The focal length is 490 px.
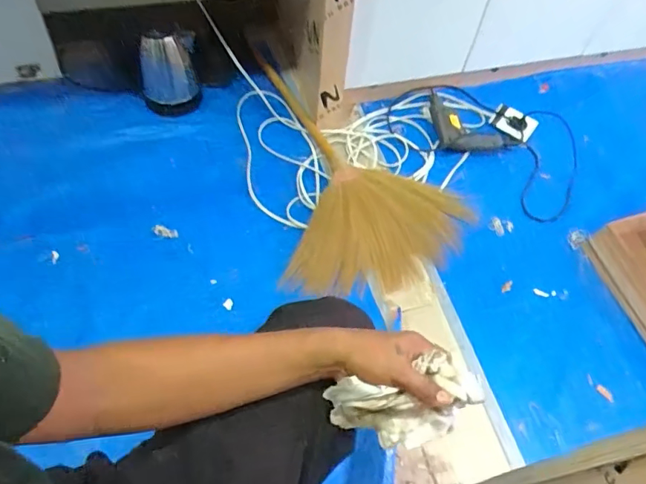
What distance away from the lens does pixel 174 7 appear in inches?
55.16

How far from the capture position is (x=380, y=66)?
1538 millimetres

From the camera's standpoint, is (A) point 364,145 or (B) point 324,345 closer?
(B) point 324,345

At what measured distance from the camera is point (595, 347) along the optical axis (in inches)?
43.14

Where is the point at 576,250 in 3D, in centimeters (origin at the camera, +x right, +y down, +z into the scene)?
(63.3, 2.1, 121.4)

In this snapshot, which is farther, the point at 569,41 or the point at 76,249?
the point at 569,41

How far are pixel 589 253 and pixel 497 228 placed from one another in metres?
0.22

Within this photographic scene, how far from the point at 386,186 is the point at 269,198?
0.30 metres

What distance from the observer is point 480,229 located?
126.3cm

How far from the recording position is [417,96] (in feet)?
4.81

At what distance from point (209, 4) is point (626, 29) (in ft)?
4.12

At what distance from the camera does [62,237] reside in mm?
1195

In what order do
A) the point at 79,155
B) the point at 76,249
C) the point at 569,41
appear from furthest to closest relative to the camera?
the point at 569,41, the point at 79,155, the point at 76,249

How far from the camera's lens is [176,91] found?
1362mm

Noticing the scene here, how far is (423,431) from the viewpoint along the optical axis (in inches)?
21.99

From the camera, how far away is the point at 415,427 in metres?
0.55

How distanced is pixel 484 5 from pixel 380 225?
0.65 meters

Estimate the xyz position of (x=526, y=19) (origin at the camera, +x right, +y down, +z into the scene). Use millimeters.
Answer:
(569, -621, 1359)

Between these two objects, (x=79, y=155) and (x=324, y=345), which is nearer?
(x=324, y=345)

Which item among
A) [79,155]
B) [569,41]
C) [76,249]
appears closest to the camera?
[76,249]

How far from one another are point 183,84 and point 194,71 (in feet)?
0.16

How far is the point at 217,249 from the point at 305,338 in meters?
0.72

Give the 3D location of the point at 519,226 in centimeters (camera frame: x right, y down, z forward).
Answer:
(51.3, -4.0, 127.1)
